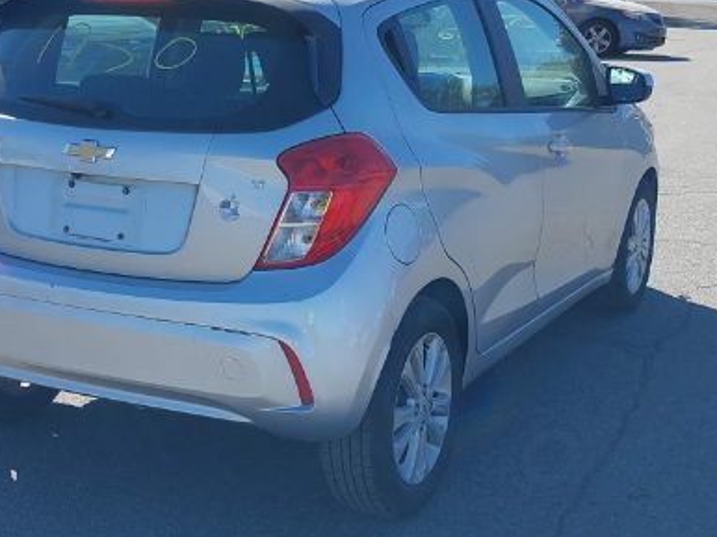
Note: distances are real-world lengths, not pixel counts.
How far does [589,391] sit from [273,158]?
240 cm

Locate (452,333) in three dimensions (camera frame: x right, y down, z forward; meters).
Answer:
(0.32, 0.22, 4.66)

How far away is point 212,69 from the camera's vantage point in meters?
4.21

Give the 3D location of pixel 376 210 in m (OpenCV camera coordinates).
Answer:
(0.05, -0.17, 4.12)

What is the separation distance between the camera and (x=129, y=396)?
13.7 feet

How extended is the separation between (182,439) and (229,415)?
1.10 meters

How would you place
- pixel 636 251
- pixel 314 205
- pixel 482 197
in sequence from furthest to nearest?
pixel 636 251, pixel 482 197, pixel 314 205

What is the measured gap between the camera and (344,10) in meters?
4.35

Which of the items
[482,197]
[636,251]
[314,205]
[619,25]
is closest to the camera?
[314,205]

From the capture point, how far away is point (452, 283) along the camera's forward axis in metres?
4.58

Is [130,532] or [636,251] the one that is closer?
[130,532]

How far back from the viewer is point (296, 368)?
3.94 m

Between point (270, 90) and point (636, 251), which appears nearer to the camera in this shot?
point (270, 90)

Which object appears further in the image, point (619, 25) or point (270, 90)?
point (619, 25)

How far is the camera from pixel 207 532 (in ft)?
14.3

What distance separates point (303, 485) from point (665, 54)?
855 inches

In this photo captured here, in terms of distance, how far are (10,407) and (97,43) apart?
1.52 m

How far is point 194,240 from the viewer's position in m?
4.05

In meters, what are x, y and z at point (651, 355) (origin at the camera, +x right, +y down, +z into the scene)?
(1.35, 0.40, 6.40)

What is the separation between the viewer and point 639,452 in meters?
5.20

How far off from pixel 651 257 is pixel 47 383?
3.99m

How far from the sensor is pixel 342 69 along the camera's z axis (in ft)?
13.9

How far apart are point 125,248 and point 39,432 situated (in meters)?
1.32
